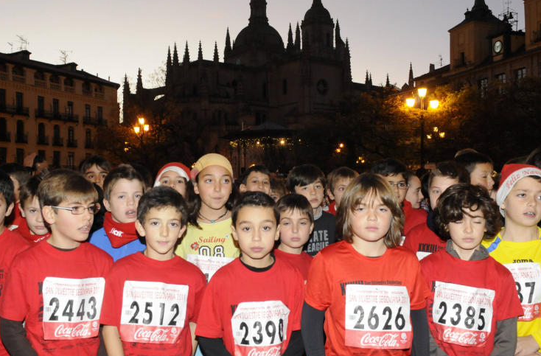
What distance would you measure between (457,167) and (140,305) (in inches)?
136

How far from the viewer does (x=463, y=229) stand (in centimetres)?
380

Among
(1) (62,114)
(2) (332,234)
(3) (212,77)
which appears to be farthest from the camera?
(3) (212,77)

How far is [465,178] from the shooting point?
200 inches

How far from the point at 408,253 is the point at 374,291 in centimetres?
40

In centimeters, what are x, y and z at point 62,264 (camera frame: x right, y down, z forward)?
(-160, 66, 372)

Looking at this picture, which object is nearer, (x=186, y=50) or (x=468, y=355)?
(x=468, y=355)

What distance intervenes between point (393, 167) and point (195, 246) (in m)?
2.70

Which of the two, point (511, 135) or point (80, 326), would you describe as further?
point (511, 135)

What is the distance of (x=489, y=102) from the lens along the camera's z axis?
32569 mm

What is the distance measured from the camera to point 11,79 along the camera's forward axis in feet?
162

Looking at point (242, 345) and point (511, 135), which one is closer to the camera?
point (242, 345)

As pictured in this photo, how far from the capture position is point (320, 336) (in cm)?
341

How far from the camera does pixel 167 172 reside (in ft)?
18.8

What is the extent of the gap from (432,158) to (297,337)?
31.7 m

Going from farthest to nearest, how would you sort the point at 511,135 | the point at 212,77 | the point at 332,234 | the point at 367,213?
the point at 212,77 → the point at 511,135 → the point at 332,234 → the point at 367,213

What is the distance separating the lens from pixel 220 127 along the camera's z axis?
69540mm

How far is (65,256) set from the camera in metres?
3.77

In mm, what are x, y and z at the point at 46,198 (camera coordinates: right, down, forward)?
(-1770, 163, 3824)

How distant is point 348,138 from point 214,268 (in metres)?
35.3

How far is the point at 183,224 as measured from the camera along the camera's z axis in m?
3.97

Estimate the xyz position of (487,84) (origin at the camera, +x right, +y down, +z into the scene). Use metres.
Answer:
(19.78, -8.53, 44.56)

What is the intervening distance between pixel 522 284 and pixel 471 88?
3488 cm
